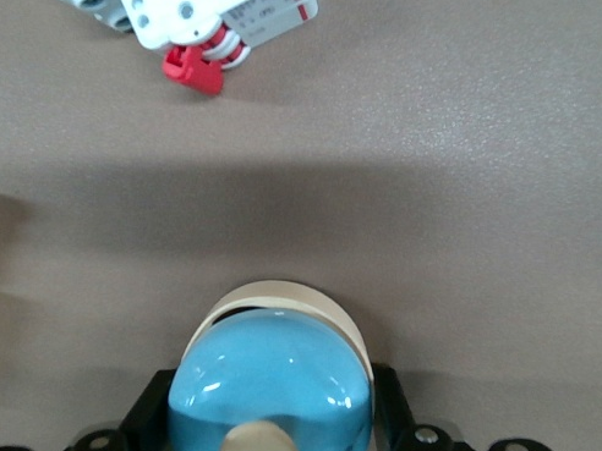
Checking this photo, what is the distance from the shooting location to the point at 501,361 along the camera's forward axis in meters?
0.147

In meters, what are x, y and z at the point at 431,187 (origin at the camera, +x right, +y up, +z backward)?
(0.040, 0.012, -0.143)

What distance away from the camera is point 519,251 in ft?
0.467

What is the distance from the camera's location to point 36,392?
16.9 centimetres

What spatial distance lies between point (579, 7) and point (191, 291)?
0.145m

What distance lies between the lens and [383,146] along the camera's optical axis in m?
0.143

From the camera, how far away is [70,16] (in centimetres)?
15.0

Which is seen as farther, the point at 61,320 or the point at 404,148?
the point at 61,320

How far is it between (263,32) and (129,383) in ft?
0.406

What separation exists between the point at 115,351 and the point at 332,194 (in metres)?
0.092

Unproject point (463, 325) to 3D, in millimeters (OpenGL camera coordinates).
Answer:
(51, -31, -147)

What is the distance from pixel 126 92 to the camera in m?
0.151

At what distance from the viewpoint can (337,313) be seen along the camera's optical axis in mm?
144

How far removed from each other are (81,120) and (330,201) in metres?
0.086

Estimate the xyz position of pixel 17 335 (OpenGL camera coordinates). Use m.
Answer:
(-0.099, -0.039, -0.167)

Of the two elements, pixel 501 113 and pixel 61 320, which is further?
pixel 61 320

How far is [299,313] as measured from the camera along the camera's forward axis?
13.6 centimetres

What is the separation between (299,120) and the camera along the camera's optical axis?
0.478 feet

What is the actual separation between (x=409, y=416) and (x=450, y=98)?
0.298 feet
